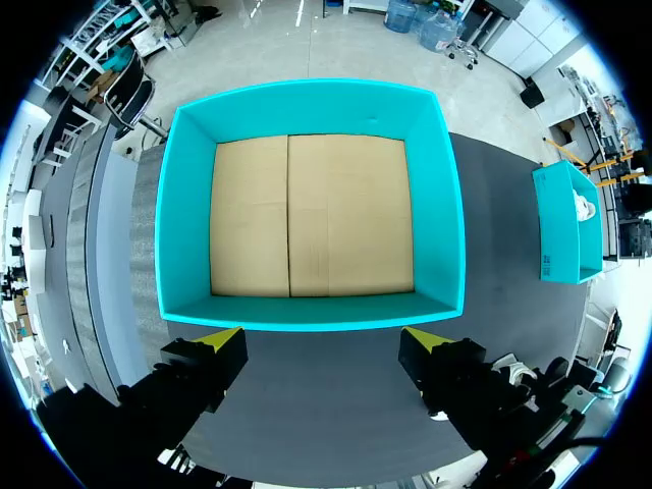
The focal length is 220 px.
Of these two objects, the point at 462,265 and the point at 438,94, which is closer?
the point at 462,265

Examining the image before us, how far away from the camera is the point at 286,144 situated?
34.1 centimetres

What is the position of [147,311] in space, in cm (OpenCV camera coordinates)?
(-40.0, 13.9, 34.9)

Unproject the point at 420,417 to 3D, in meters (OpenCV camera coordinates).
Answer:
(0.221, 0.386, 0.347)

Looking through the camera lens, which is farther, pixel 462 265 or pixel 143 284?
pixel 143 284

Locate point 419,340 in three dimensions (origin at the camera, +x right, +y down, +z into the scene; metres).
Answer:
(0.045, 0.043, 0.089)

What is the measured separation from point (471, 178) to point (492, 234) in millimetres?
126

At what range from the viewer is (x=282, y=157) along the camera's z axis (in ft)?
1.120

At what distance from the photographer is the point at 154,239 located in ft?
1.147

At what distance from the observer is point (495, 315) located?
1.146 feet

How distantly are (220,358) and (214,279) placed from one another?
0.306 m

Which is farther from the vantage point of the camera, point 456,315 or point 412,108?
point 412,108

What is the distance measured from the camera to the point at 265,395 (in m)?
0.345

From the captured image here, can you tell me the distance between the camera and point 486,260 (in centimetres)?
35.0

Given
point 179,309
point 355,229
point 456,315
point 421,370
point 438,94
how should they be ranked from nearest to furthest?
point 421,370, point 456,315, point 179,309, point 355,229, point 438,94

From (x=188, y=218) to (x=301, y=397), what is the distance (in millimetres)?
377

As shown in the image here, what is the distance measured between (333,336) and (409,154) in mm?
345

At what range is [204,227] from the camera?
12.78 inches

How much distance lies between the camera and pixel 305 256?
344 mm

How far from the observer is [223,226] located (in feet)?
1.122

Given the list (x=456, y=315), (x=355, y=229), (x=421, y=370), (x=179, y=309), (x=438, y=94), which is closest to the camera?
(x=421, y=370)

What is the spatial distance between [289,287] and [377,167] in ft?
0.825

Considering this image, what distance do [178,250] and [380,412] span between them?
18.80 inches
